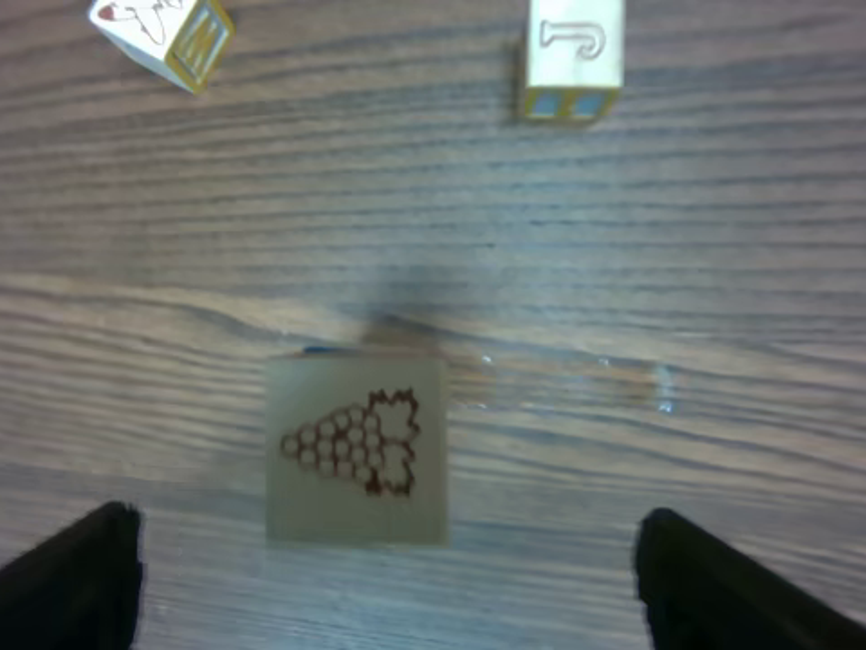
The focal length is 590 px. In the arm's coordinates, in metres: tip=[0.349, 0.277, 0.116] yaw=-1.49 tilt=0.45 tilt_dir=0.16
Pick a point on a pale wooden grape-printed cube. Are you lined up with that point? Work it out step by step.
Pale wooden grape-printed cube: pixel (170, 33)
Going straight down, the gripper lands at: (403, 538)
Offset right in the image: about -0.083 m
Offset up in the image: about 0.132 m
Image right, in the arm's axes = (cos(yaw), sin(yaw)) = (cos(-1.49), sin(-1.49)) = (0.081, -0.997)
Image up, in the arm's axes = (-sin(yaw), cos(yaw)) = (0.997, 0.081)
Move = offset right * image right + offset up * image up = -0.083 * (0.081, -0.997) + 0.132 * (0.997, 0.081) = (0.125, 0.093) m
Target = tip + move = (0.349, 0.277) + (0.125, 0.093) = (0.474, 0.370) m
Length of the move = sqrt(0.125^2 + 0.093^2) = 0.156 m
Lined up (within 0.02 m)? 0.156 >= 0.02, so no
